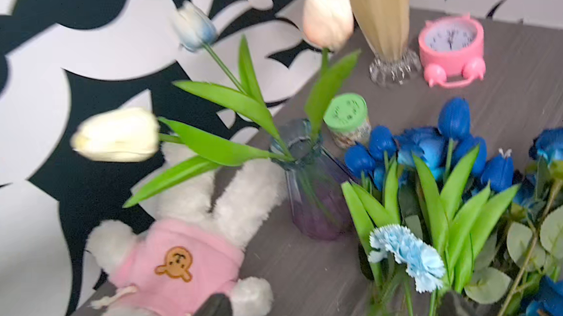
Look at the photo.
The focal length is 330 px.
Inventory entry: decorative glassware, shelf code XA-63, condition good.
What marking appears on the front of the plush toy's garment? The garment bears a small brown bear's face.
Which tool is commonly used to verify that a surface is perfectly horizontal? A spirit level
In the direction the fingers point, how far is the purple vase at (312, 198) ahead of the jaws? A rough figure will do. approximately 22 centimeters
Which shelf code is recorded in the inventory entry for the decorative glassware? XA-63
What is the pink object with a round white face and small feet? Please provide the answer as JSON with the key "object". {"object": "alarm clock"}
What's the lateral misalignment of the plush bunny at (165, 275) relative to the jaws? A rough figure will do. left 18 centimeters
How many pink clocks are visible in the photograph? There is one pink clock visible.
